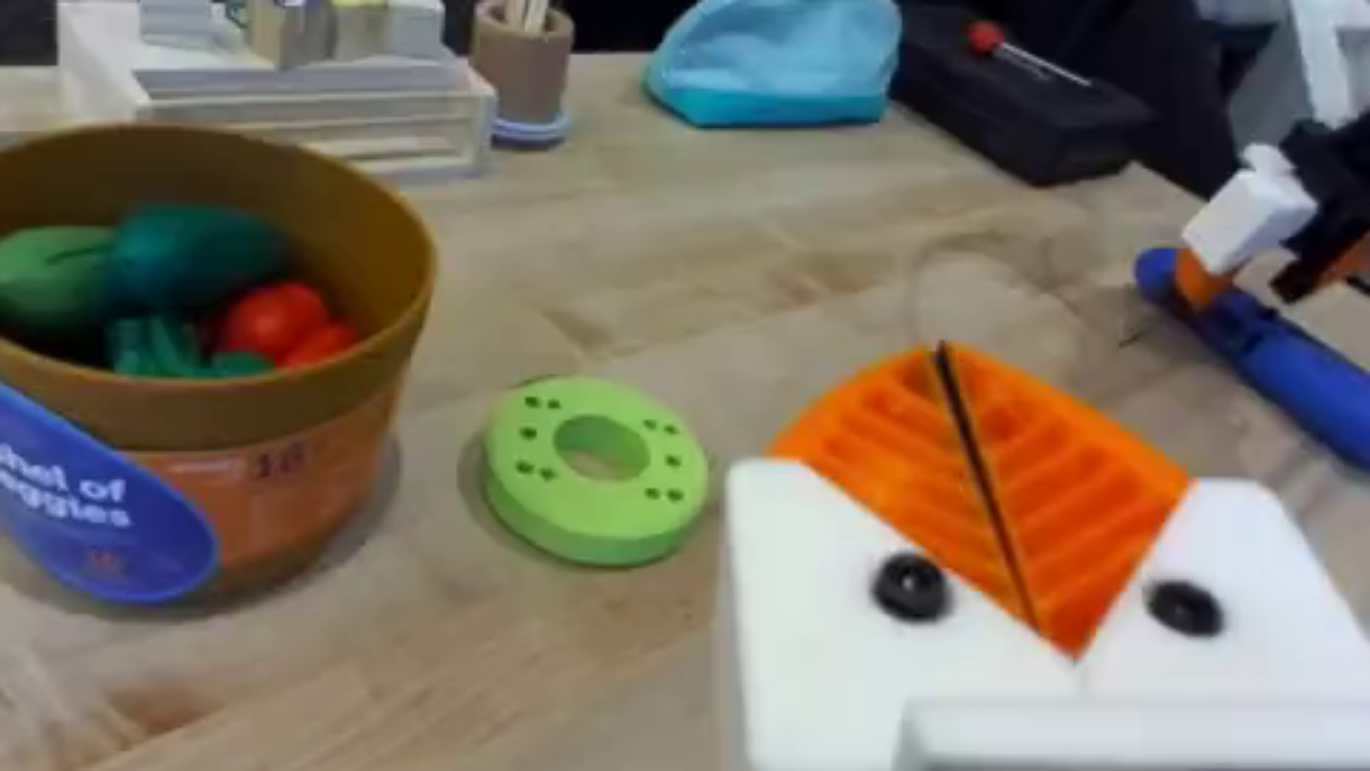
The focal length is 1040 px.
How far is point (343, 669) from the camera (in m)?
0.314
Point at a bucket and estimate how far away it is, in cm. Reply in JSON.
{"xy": [175, 486], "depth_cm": 27.3}
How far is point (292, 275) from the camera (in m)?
0.376
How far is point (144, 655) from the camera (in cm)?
29.9
